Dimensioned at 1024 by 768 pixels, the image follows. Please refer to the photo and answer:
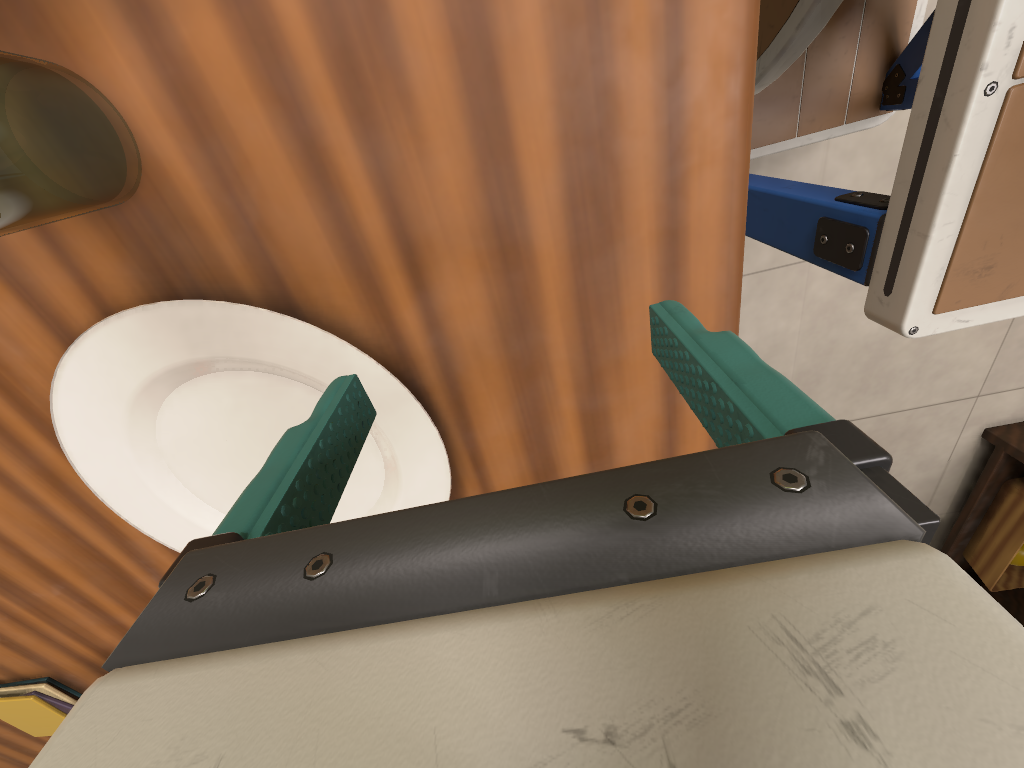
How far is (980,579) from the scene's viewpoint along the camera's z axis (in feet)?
5.393

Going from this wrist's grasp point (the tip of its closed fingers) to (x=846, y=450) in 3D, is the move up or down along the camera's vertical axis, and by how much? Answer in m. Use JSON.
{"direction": "down", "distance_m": 0.020}

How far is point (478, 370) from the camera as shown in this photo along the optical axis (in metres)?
0.284

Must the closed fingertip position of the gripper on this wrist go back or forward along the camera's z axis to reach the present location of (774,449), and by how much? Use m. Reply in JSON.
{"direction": "back", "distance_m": 0.092}

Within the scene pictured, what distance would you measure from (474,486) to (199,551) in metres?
0.280

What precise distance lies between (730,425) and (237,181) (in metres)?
0.264

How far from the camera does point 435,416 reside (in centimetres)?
30.4

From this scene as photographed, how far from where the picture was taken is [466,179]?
0.720 ft

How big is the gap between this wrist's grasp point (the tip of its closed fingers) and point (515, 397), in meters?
0.145

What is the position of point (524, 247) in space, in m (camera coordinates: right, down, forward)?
(0.007, -0.082, 0.239)

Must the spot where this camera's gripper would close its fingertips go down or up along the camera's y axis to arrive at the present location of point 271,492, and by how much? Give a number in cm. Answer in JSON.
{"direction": "down", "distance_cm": 3.6}

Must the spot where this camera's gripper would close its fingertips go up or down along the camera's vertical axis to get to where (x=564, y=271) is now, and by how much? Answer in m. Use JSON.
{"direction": "up", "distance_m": 0.061}

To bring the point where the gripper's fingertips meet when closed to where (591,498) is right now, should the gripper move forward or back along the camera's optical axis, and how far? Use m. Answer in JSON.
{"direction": "back", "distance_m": 0.091}

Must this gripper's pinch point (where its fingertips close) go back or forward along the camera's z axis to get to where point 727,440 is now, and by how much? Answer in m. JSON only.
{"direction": "back", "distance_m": 0.056}

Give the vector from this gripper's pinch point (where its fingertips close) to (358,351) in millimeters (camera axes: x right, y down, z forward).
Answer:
(-94, -12, 101)

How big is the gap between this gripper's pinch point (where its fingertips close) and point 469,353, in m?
0.127

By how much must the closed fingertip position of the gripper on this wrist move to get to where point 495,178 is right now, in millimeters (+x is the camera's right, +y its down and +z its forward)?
(-6, -105, 67)

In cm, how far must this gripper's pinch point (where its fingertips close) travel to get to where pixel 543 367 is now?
13.4

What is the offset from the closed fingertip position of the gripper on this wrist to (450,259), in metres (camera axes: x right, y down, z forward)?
(-0.034, -0.067, 0.090)

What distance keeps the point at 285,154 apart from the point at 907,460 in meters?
2.001
